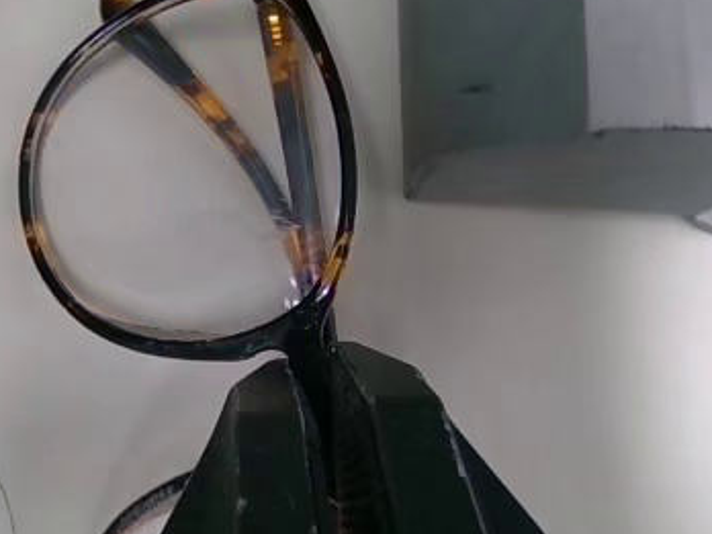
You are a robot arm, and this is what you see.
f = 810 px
- depth check: the point at <577, 217> vs the point at <15, 408>, which is farther
[1] the point at <577, 217> [2] the point at <15, 408>
- 1
- Check whether the distance from the camera to the point at <131, 500> exceeds 200 millimeters.
[1] No [2] Yes
- 1
- How far is the point at <23, 207> from me, looking through this camera?
[1] 198 millimeters [2] 57 millimeters [3] 106 millimeters
- 3
- depth of the point at <381, 5>
[1] 39 millimeters [2] 70 millimeters [3] 218 millimeters [4] 123 millimeters
- 4
